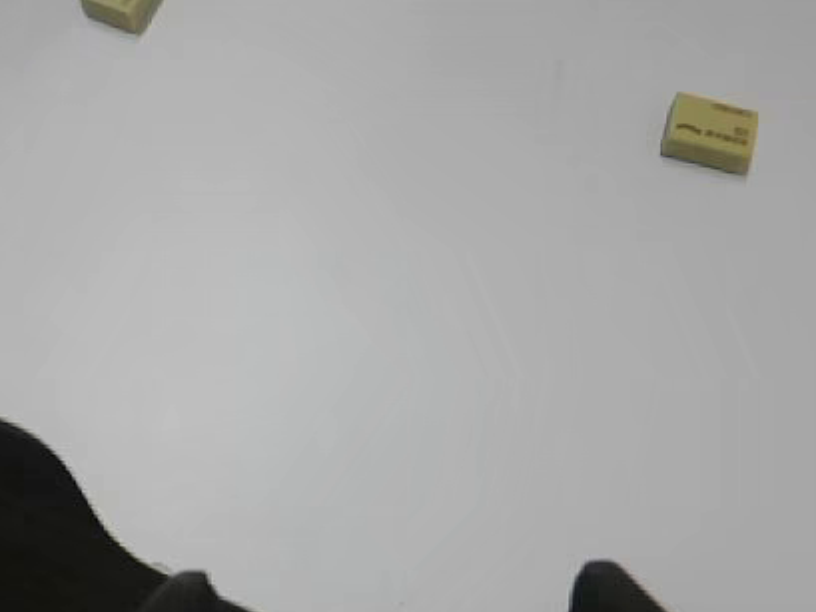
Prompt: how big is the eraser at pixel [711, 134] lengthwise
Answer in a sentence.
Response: The object referred to as the eraser at pixel [711, 134] is roughly 3.2 cm long.

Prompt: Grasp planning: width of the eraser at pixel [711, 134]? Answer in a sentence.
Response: In reality, the eraser at pixel [711, 134] is 2.3 cm wide.

